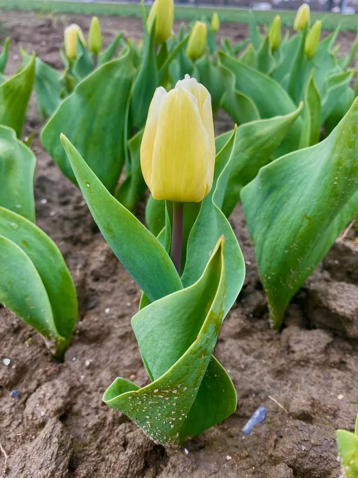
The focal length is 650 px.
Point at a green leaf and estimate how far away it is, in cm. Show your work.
Position in the image: (180, 362)
Opposite edges: (160, 442), (219, 240)
Size in pixels = √((219 - 160)² + (442 - 240)²) = 210 px
Physical size ≈ 9.7 cm
Depth = focal length · physical size / size in pixels = 650 · 9.7 / 210 = 30.0 cm
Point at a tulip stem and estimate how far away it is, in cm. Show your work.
Position in the image: (177, 235)
Opposite edges: (178, 203), (178, 273)
Size in pixels = 273 - 203 = 70 px
Physical size ≈ 3.7 cm
Depth = focal length · physical size / size in pixels = 650 · 3.7 / 70 = 34.4 cm
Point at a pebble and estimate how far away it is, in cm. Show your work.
Position in the image: (255, 420)
Opposite edges: (244, 433), (265, 408)
Size in pixels = √((265 - 244)² + (433 - 408)²) = 33 px
Physical size ≈ 1.9 cm
Depth = focal length · physical size / size in pixels = 650 · 1.9 / 33 = 37.4 cm
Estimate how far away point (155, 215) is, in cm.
43.5
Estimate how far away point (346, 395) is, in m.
0.400
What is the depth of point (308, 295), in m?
0.471
